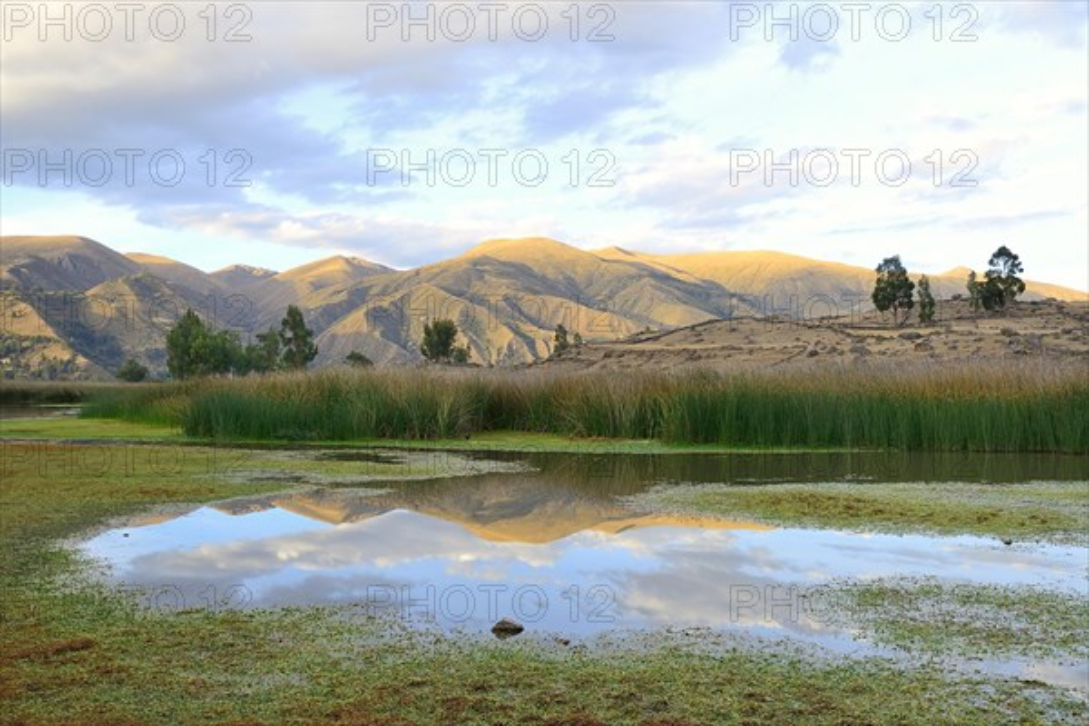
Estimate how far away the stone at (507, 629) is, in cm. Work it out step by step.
Endpoints: (490, 631), (523, 625)
Physical size ≈ 18.8 cm
Size in the image = √((523 − 490)² + (631 − 625)²) = 34 px
Focal length ≈ 1010 px
Depth = focal length × physical size ÷ size in the image = 1010 × 18.8 ÷ 34 = 558.5 cm
